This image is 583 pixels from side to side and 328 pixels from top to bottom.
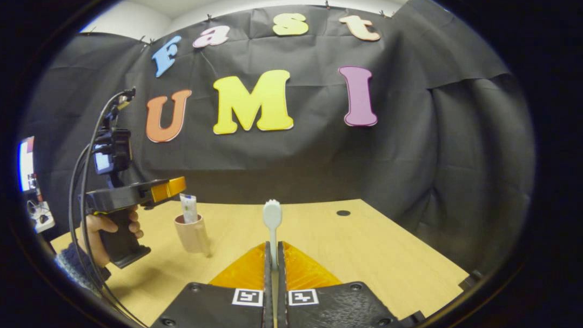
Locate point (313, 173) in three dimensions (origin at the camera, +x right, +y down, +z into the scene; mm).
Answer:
(92, 44, 729)

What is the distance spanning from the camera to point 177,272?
245 millimetres

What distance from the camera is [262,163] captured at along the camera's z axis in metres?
0.724

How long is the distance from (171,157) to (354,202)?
932 mm

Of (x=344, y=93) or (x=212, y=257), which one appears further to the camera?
(x=344, y=93)

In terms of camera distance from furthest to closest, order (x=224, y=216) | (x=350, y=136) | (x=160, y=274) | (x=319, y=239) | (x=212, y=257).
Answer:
(x=350, y=136)
(x=224, y=216)
(x=319, y=239)
(x=212, y=257)
(x=160, y=274)

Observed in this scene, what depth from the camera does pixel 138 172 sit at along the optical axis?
0.742m

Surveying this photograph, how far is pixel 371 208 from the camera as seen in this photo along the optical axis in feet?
2.077

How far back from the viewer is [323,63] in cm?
67.8

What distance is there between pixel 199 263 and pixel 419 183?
3.134 ft

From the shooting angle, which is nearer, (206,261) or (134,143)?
(206,261)

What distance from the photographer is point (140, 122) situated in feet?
2.464

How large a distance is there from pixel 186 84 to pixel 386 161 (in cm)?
113.6

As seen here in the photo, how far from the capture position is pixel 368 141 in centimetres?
68.7

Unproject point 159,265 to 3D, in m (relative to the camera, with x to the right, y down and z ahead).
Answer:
(-0.312, 0.281, 0.252)

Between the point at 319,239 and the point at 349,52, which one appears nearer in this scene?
the point at 319,239

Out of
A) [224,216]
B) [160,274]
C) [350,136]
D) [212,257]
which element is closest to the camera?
[160,274]

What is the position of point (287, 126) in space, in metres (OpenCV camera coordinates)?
(-0.014, -0.178, 0.713)

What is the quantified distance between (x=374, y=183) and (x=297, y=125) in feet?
1.492

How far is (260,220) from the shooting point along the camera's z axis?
577mm

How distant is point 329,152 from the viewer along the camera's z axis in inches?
27.83

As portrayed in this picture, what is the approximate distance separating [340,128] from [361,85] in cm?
25.1

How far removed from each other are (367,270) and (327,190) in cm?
48.0
